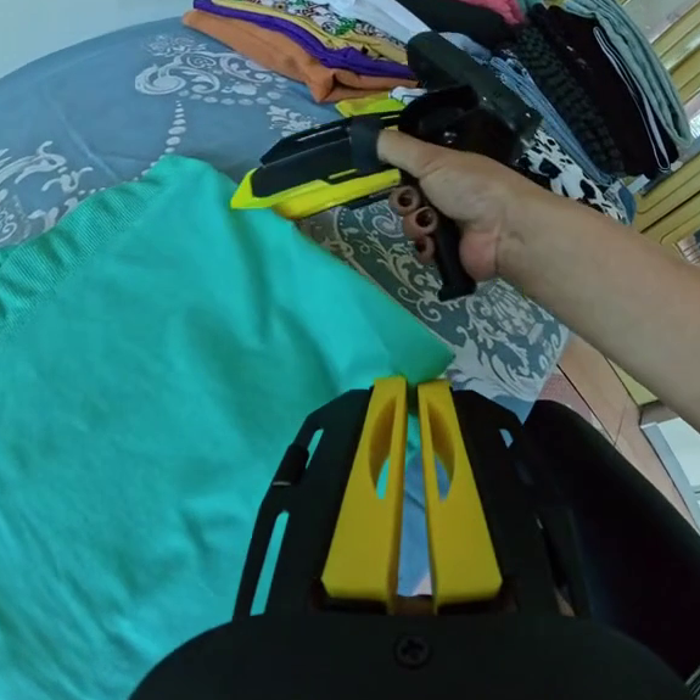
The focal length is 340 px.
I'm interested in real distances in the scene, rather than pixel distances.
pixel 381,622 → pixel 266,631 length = 21 mm.
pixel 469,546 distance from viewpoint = 61 mm.
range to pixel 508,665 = 35 mm.
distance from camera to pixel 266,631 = 46 mm.
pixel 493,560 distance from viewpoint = 57 mm.
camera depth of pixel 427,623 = 44 mm.
